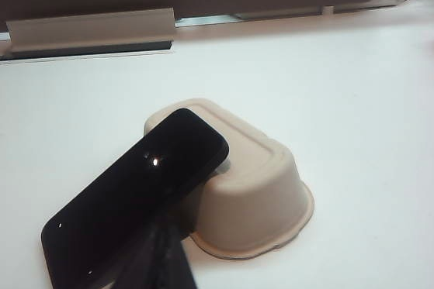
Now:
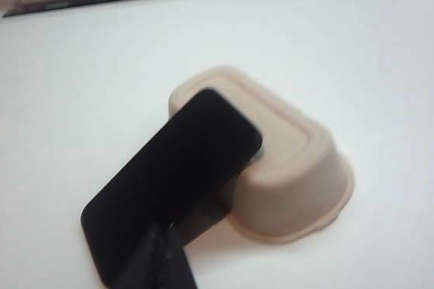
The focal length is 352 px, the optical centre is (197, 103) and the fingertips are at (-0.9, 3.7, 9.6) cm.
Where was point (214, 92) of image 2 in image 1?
[188, 110]
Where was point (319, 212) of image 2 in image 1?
[280, 229]
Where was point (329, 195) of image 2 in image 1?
[289, 212]
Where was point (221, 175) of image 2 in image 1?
[188, 181]
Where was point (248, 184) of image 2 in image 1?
[213, 192]
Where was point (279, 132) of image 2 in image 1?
[244, 150]
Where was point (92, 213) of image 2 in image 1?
[55, 227]
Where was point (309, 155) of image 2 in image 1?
[271, 167]
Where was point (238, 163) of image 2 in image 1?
[206, 170]
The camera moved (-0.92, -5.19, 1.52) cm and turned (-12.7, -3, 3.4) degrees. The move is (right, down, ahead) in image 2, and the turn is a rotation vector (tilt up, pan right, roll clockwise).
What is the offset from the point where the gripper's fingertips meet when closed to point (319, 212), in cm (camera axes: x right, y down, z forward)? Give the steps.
In image 1: (280, 229)
Lens distortion: small
With the camera's turn undone = (280, 229) rotated by (12.7, 3, -3.4) degrees = (300, 142)
Parallax in y = 142 − 212 = -70 px
Pixels from centre = 142 − 103 = 39 px
Depth = (focal length × move down − pixels from centre × move ahead) ÷ parallax = (352 × (-5.19) − 39 × 1.52) ÷ (-70) = (-1826.88 − 59.28) ÷ (-70) = -1886.16 ÷ (-70) = 26.9 cm
Right of the camera = (x − centre x) × depth ÷ focal length = (319 − 197) × 26.9 ÷ 352 = 9.3 cm
Down from the camera = (y − centre y) × depth ÷ focal length = (212 − 103) × 26.9 ÷ 352 = 8.3 cm
Offset = (right, down, depth) − fingertips = (9.3, 8.3, 26.9) − (-0.9, 3.7, 9.6) = (10.2, 4.6, 17.3) cm
Between the fingers? no
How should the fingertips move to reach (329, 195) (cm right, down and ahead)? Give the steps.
In image 1: (289, 212)
Lens distortion: small
With the camera's turn undone = (289, 212) rotated by (12.7, 3, -3.4) degrees = (309, 126)
Parallax in y = 126 − 195 = -69 px
Pixels from centre = 126 − 103 = 23 px
Depth = (focal length × move down − pixels from centre × move ahead) ÷ parallax = (352 × (-5.19) − 23 × 1.52) ÷ (-69) = (-1826.88 − 34.96) ÷ (-69) = -1861.84 ÷ (-69) = 27.0 cm
Right of the camera = (x − centre x) × depth ÷ focal length = (329 − 197) × 27.0 ÷ 352 = 10.1 cm
Down from the camera = (y − centre y) × depth ÷ focal length = (195 − 103) × 27.0 ÷ 352 = 7.1 cm
Offset = (right, down, depth) − fingertips = (10.1, 7.1, 27.0) − (-0.9, 3.7, 9.6) = (11.0, 3.4, 17.4) cm
Between the fingers? no
